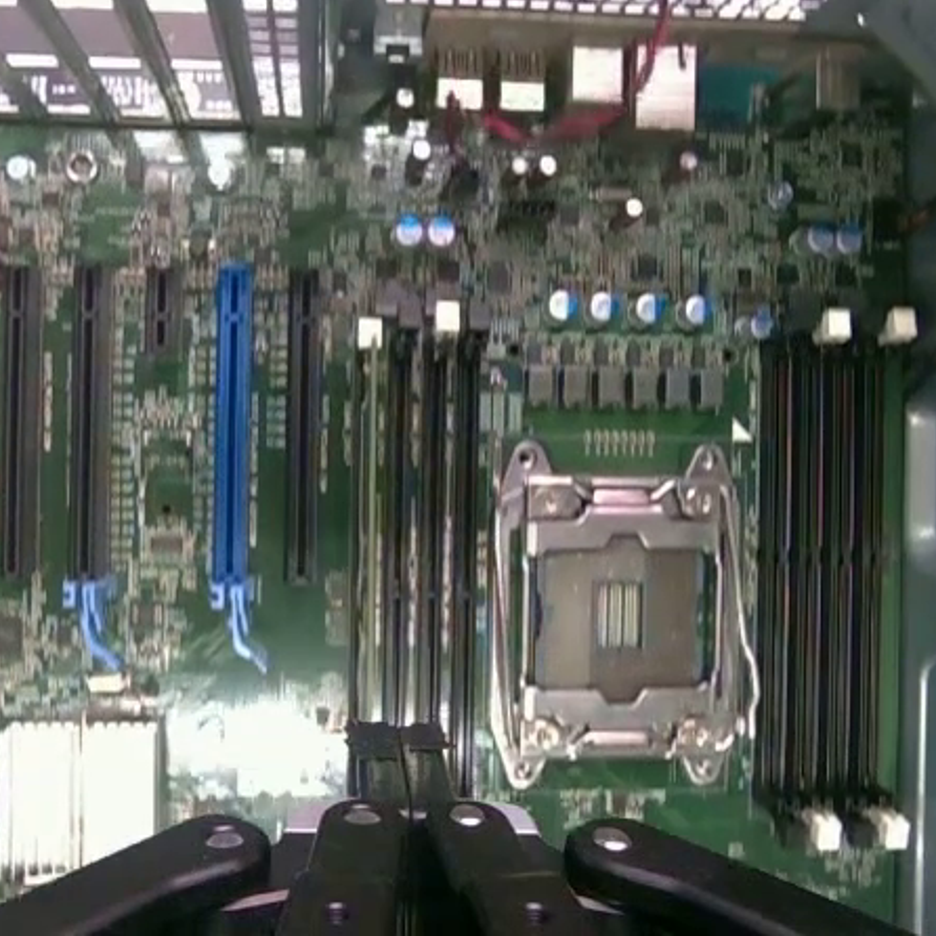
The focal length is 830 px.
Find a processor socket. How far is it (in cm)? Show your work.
Location: (618, 569)
Opposite edges: (624, 477), (624, 756)
Size in the image = 756 - 477 = 279 px
Real size ≈ 8.4 cm
Depth = focal length * real size / size in the image = 830 * 8.4 / 279 = 25.0 cm
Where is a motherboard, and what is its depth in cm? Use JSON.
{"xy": [278, 443], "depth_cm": 24.7}
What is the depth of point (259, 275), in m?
0.247
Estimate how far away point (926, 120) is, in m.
0.250
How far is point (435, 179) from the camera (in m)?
0.249
